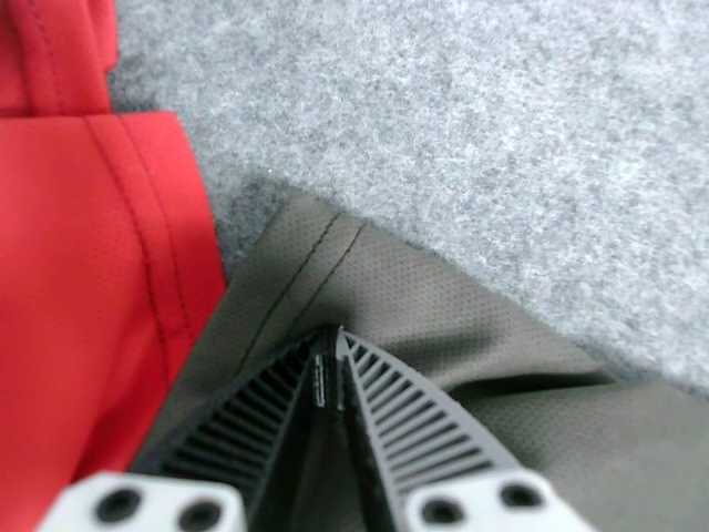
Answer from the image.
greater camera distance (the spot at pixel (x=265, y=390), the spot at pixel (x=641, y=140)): The spot at pixel (x=641, y=140).
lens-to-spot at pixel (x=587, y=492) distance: 0.130 m.
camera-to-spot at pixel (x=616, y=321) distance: 0.153 m.
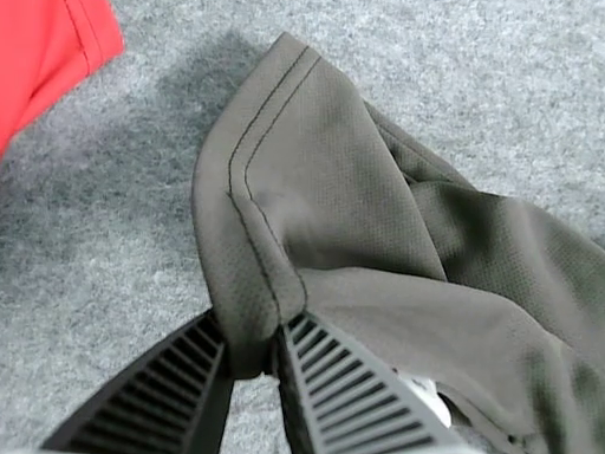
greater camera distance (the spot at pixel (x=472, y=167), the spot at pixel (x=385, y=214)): The spot at pixel (x=472, y=167).
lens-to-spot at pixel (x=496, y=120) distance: 0.238 m.
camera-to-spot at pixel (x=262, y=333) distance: 0.117 m.
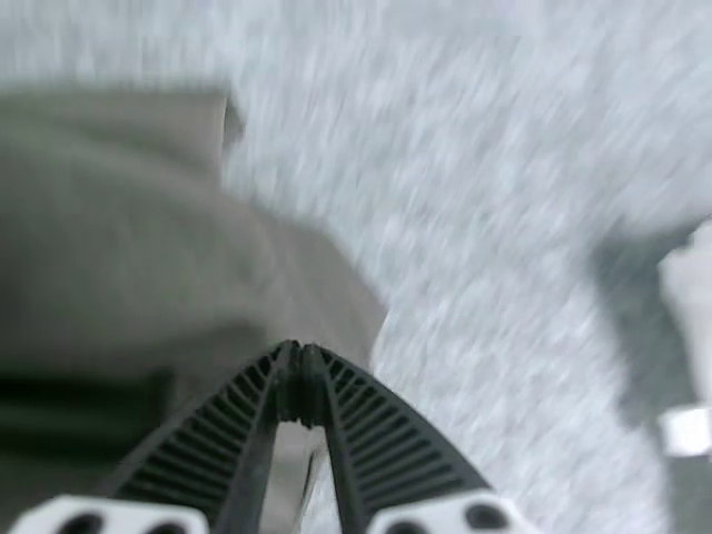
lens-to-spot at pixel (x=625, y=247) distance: 0.192 m.
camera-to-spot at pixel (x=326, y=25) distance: 0.185 m.
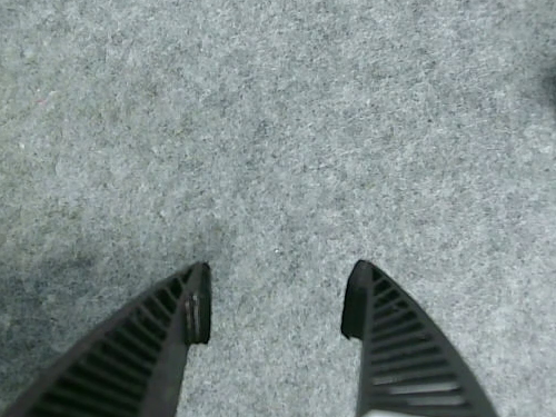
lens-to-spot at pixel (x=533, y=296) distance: 0.190 m.
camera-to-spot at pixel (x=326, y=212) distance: 0.193 m.
